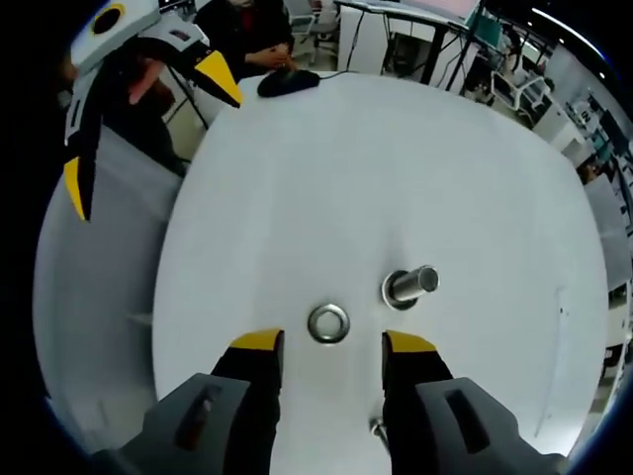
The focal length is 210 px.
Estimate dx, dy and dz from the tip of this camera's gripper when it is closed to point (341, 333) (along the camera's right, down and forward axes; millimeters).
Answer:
(11, 16, 39)

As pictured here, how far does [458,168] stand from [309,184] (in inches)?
8.08

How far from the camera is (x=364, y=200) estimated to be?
211 millimetres

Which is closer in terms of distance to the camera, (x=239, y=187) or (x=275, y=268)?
(x=275, y=268)

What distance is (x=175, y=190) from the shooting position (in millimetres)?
228

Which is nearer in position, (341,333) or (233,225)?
(341,333)

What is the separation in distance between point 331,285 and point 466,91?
2.347 m

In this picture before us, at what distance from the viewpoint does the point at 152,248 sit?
0.195 meters

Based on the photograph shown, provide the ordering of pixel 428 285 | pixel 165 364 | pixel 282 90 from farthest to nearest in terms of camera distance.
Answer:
pixel 282 90 → pixel 165 364 → pixel 428 285

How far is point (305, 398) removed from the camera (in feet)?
0.473

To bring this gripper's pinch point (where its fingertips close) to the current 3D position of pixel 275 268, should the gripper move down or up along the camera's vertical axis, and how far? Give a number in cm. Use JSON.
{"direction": "up", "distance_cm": 3.7}

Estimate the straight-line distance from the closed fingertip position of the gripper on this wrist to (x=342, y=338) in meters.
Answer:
0.045

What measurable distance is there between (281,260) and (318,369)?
0.103m

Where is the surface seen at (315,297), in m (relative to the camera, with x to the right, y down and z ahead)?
(-0.008, 0.048, 0.177)

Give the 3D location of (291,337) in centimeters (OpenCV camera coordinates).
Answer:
(-2.8, 8.2, 16.4)

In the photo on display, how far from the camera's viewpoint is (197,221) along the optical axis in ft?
0.666

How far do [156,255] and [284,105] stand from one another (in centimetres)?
28.2

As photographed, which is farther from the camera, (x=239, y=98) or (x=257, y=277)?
(x=257, y=277)

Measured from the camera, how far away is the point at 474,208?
212 mm

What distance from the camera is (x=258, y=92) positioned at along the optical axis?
27.9 cm

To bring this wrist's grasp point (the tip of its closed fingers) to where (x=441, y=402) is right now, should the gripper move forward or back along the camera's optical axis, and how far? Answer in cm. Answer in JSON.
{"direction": "back", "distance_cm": 8.2}

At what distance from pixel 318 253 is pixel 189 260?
13.7 centimetres

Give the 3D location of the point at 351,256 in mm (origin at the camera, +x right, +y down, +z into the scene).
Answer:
(25, 14, 190)

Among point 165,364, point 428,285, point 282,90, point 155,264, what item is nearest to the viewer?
point 428,285

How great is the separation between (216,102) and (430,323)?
1042 mm

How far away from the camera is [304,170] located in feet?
0.737

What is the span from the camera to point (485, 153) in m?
0.251
